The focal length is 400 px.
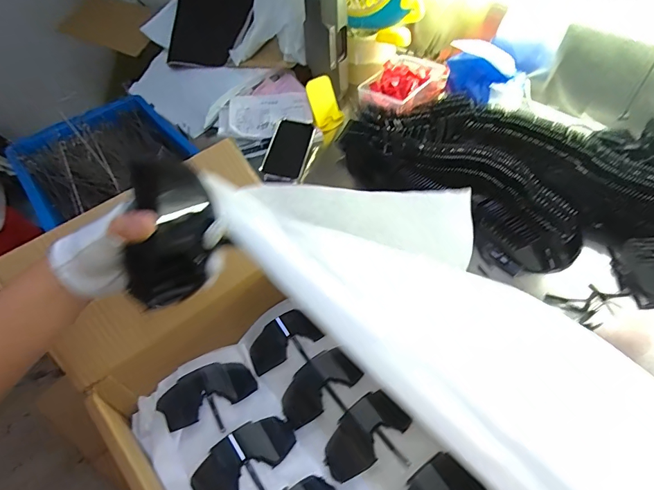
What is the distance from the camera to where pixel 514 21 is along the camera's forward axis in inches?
40.75

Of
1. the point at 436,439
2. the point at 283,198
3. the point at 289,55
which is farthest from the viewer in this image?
the point at 289,55

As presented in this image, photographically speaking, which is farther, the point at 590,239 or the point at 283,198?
the point at 590,239

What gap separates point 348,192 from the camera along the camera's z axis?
0.43 metres

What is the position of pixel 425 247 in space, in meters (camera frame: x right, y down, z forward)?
(0.121, 0.003, 0.486)

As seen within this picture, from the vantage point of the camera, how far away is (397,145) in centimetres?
67.2

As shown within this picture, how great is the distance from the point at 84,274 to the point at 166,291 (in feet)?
0.21

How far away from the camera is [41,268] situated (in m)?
0.32

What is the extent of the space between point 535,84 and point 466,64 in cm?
17.7

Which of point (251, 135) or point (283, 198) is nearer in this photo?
point (283, 198)

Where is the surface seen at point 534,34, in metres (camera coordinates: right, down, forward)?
(0.551, -0.560, 1.050)

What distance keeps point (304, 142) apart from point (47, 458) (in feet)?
4.27

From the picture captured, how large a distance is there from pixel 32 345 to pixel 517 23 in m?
1.23

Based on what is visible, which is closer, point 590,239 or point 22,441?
point 590,239

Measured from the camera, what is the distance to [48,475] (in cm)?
122.9

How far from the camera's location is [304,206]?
0.42 meters

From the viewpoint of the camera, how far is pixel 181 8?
0.94 metres

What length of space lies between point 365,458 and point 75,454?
1253 mm

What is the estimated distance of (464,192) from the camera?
19.76 inches

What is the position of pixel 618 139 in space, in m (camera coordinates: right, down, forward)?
(0.501, -0.182, 0.681)

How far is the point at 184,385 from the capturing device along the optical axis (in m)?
0.51

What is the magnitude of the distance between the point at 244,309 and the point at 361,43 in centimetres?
67.5

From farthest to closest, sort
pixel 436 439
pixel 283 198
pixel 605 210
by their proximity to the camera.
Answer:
pixel 605 210 → pixel 283 198 → pixel 436 439
